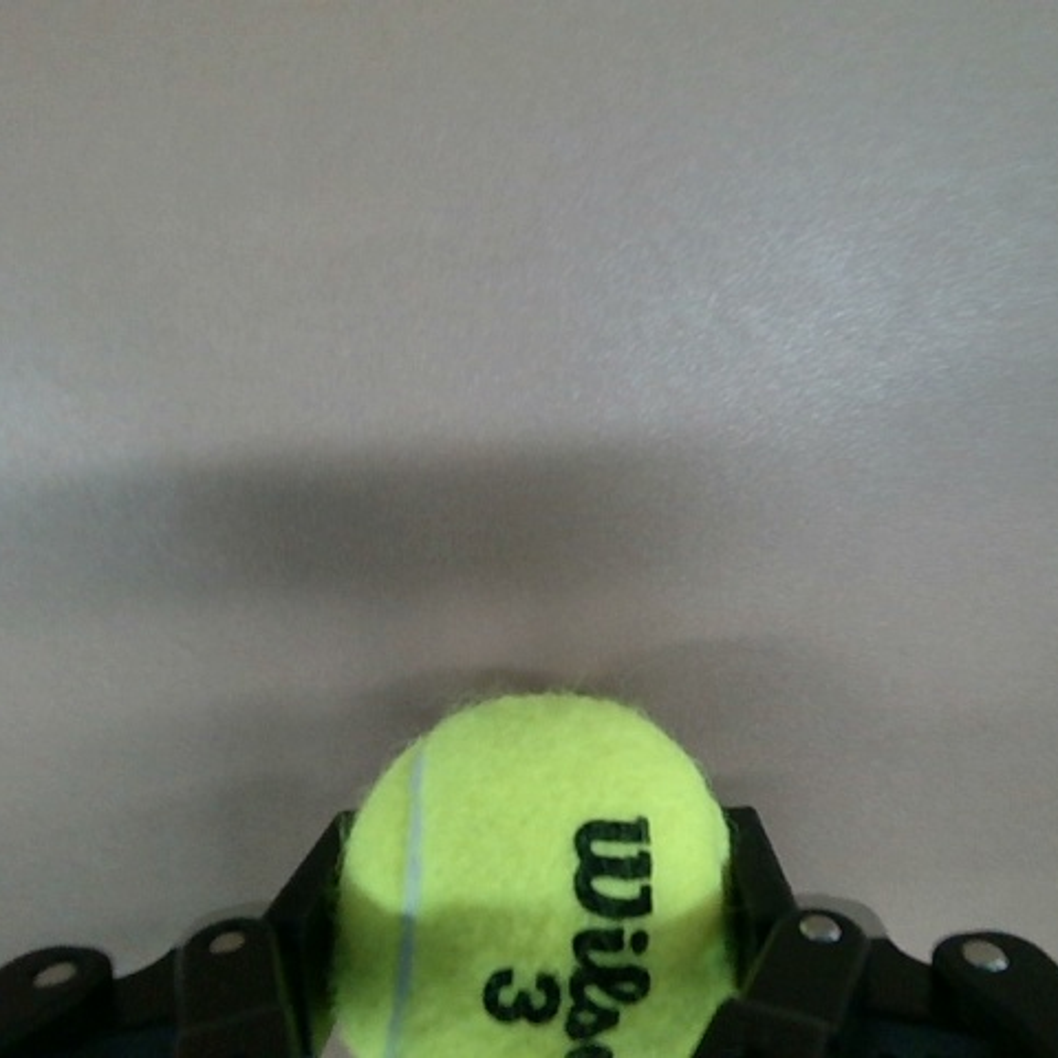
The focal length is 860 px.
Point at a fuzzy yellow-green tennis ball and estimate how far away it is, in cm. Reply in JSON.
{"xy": [532, 893], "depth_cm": 11.4}
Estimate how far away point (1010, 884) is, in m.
0.183
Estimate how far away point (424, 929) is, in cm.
11.4
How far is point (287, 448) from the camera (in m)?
0.170
